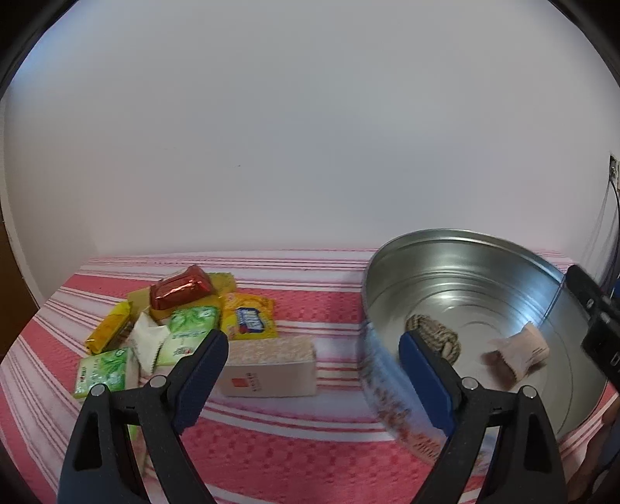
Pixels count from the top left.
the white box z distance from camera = 5.8 inches
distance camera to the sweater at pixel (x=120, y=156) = no sweater in this image
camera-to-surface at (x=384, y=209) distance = 13.2 inches
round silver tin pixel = (x=457, y=248)
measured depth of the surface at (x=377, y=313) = 8.7 inches
